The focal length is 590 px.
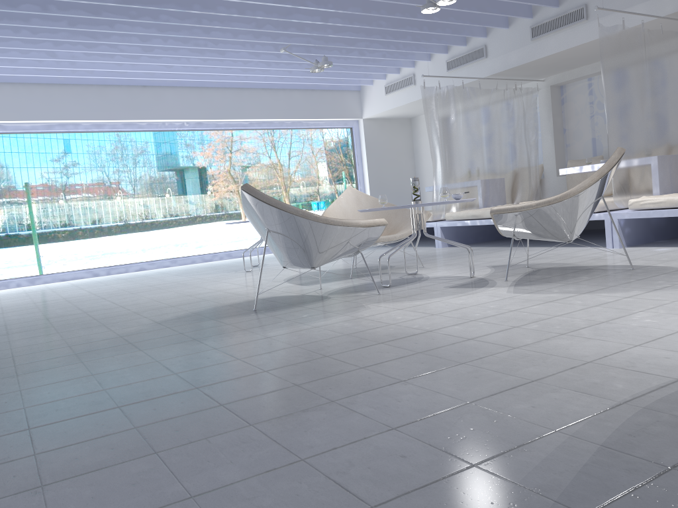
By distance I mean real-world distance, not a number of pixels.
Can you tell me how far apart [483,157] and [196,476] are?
251 inches

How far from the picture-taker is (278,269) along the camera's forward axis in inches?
240

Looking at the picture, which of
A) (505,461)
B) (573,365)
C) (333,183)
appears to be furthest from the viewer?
(333,183)

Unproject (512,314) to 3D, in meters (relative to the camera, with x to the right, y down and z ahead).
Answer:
(0.78, 0.27, 2.64)

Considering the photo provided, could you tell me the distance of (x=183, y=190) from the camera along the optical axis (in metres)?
9.88

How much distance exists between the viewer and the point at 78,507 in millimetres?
1178

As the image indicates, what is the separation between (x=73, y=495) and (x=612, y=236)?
4698 millimetres

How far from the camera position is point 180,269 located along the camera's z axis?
7513 mm

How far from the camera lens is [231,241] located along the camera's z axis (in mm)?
10318

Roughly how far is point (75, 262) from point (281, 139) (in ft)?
13.6

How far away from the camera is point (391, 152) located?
32.5 feet

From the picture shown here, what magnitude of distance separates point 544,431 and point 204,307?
2.87m

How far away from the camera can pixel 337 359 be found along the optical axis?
2.15m

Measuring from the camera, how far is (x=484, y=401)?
5.09 ft

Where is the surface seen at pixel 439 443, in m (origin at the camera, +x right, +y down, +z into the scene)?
(0.22, 0.42, 1.31)

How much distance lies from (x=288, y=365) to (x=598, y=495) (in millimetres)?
1280

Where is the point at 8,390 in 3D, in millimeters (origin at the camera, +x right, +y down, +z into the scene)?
(-1227, 507, 2178)

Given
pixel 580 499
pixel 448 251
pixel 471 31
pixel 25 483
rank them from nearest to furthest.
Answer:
1. pixel 580 499
2. pixel 25 483
3. pixel 448 251
4. pixel 471 31

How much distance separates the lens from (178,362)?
7.72 feet

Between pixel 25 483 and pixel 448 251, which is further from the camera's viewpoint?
pixel 448 251

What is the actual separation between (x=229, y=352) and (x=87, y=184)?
765 centimetres

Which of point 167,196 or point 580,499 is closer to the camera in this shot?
point 580,499

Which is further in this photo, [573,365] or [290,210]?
[290,210]
